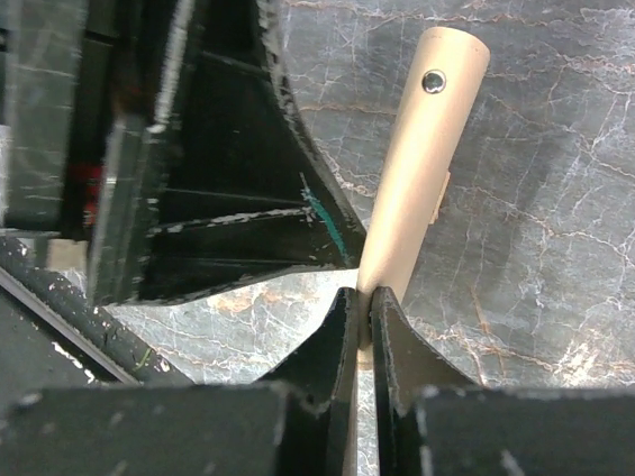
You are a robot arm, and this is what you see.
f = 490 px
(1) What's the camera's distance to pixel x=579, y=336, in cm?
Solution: ~18.9 centimeters
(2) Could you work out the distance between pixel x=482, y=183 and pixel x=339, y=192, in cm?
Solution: ~9.5 centimeters
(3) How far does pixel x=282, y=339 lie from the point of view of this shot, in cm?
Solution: ~24.5 centimeters
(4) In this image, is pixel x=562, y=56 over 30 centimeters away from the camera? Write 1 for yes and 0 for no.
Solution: 0
